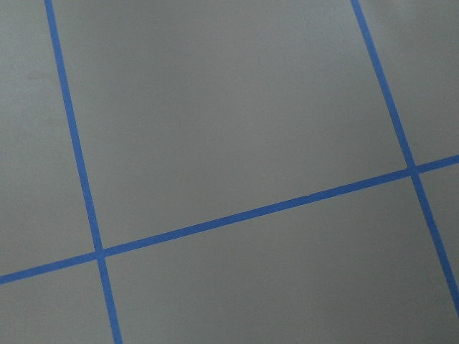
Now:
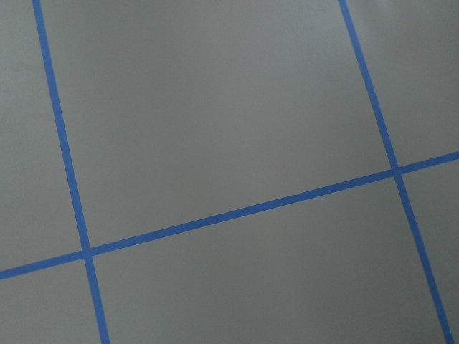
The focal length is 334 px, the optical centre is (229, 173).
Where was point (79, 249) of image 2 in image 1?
[92, 250]
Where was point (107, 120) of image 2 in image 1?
[119, 124]
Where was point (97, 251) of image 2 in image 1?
[110, 252]
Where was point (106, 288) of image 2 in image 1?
[118, 289]
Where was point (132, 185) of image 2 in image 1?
[142, 187]
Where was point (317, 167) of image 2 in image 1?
[329, 167]
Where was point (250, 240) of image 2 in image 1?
[260, 242]
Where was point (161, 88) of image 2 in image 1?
[170, 91]
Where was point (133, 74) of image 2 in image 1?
[142, 79]
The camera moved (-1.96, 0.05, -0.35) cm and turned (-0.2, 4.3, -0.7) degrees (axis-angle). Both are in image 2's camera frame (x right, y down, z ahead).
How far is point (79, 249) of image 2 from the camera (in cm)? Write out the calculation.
In image 1: (92, 250)
Lens distortion: small
With the camera's turn undone = (92, 250) rotated by (0.2, -4.3, 0.7) degrees = (61, 250)
Parallax in x = 61 - 79 = -18 px
Pixels from centre = 61 - 229 = -168 px
Depth = (focal length × move right - pixels from centre × move ahead) / parallax = (334 × (-1.96) - (-168) × (-0.35)) / (-18) = (-654.64 - 58.8) / (-18) = -713.44 / (-18) = 39.6 cm
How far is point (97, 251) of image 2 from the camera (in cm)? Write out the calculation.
In image 1: (110, 252)
Lens distortion: small
With the camera's turn undone = (110, 252) rotated by (0.2, -4.3, 0.7) degrees = (80, 252)
Parallax in x = 80 - 97 = -17 px
Pixels from centre = 80 - 229 = -149 px
Depth = (focal length × move right - pixels from centre × move ahead) / parallax = (334 × (-1.96) - (-149) × (-0.35)) / (-17) = (-654.64 - 52.15) / (-17) = -706.79 / (-17) = 41.6 cm
